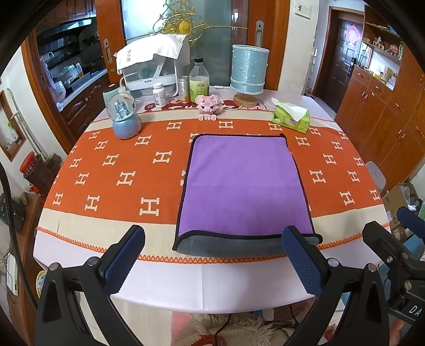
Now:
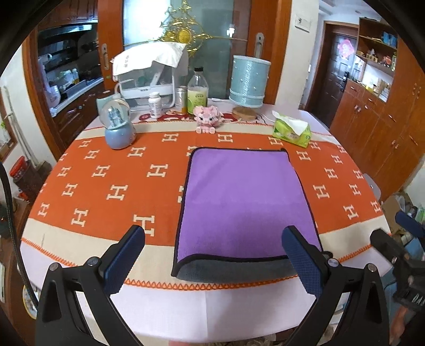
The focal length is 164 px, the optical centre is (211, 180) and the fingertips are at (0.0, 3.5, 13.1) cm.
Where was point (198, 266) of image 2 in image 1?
[196, 241]
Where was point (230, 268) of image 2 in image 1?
[225, 244]
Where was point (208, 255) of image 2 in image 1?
[205, 232]
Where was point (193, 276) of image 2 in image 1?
[192, 250]
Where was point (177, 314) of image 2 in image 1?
[176, 286]
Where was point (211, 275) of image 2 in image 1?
[207, 249]
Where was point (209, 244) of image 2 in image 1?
[207, 222]
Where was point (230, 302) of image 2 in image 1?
[225, 276]
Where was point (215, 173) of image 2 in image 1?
[215, 158]
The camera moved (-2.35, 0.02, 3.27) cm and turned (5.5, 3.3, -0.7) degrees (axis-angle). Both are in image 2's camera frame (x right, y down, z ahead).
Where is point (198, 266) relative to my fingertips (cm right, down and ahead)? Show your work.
Same point in image 1: (196, 241)
Lens distortion: noticeable, but triangulation still works here
Corrected for the turn = (196, 241) rotated by (-5.5, -3.3, 0.7) degrees = (185, 260)
Parallax in x = 185 - 198 = -13 px
Pixels from centre = 185 - 211 = -26 px
Depth = (focal length * move right - pixels from centre * move ahead) / parallax = (164 * (-2.35) - (-26) * 3.27) / (-13) = (-385.4 - (-85.02)) / (-13) = -300.38 / (-13) = 23.1 cm
Right of the camera: about -2.0 cm
Down from the camera: about 13.5 cm
From the fingertips = (right, down, depth) - fingertips = (-2.0, 13.5, 23.1) - (0.0, 3.5, 13.1) = (-2.0, 10.0, 10.0) cm
If I closed now, would that point be between the fingertips? no
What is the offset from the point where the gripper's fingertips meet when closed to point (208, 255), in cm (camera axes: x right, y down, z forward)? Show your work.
Same point in image 1: (205, 232)
Lens distortion: small
Corrected for the turn = (205, 232) rotated by (-5.5, -3.3, 0.7) degrees = (194, 250)
Parallax in x = 194 - 208 = -14 px
Pixels from centre = 194 - 211 = -17 px
Depth = (focal length * move right - pixels from centre * move ahead) / parallax = (164 * (-2.35) - (-17) * 3.27) / (-14) = (-385.4 - (-55.59)) / (-14) = -329.81 / (-14) = 23.6 cm
Right of the camera: about -0.5 cm
Down from the camera: about 11.7 cm
From the fingertips = (right, down, depth) - fingertips = (-0.5, 11.7, 23.6) - (0.0, 3.5, 13.1) = (-0.5, 8.2, 10.5) cm
If I closed now, would that point be between the fingertips? no
